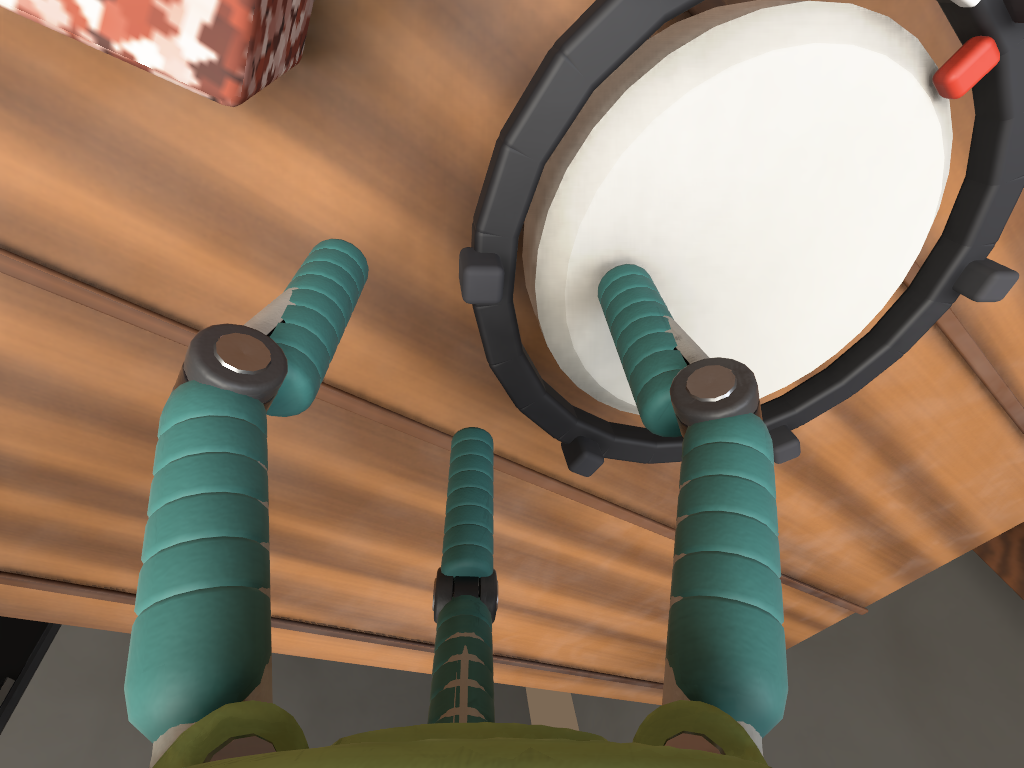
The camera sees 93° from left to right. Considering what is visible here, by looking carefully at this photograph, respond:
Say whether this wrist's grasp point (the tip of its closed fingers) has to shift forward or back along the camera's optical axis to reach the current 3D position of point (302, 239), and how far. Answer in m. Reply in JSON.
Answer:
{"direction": "forward", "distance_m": 0.033}

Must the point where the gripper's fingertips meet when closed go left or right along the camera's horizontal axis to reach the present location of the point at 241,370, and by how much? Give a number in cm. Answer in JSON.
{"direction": "left", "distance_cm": 3.2}

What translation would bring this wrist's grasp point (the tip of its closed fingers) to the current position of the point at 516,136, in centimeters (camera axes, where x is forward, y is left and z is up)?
(-2.5, -0.9, 4.7)

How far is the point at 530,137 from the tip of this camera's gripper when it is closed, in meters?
0.054

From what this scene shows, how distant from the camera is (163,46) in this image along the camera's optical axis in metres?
0.080

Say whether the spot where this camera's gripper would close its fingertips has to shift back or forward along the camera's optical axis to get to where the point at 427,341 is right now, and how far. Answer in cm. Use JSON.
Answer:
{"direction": "forward", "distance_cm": 6.6}

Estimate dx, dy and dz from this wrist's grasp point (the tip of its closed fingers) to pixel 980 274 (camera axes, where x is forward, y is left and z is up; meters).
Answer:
(0.014, -0.146, 0.026)

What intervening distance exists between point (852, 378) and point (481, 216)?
0.142 m

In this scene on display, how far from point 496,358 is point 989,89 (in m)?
0.138

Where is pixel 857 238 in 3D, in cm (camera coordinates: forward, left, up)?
(13.6, -9.6, 4.1)

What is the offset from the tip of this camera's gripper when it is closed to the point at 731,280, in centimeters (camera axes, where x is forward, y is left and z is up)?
(0.8, -7.0, 2.3)

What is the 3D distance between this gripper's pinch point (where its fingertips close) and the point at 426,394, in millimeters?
88

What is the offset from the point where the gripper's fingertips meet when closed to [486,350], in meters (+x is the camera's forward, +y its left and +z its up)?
(0.009, -0.001, 0.003)

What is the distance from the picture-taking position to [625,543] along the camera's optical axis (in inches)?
12.26

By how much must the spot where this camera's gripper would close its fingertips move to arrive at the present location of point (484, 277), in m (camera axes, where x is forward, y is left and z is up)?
(-0.015, -0.002, 0.019)

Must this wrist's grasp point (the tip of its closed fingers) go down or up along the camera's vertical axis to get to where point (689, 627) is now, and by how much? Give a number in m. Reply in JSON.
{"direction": "down", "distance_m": 0.036}

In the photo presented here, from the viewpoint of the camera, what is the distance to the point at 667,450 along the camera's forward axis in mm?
178

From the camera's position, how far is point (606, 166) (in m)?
0.114

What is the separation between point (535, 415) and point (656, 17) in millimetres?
104

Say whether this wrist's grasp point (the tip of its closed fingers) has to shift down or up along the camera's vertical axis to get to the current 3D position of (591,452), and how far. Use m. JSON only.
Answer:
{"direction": "down", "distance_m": 0.029}
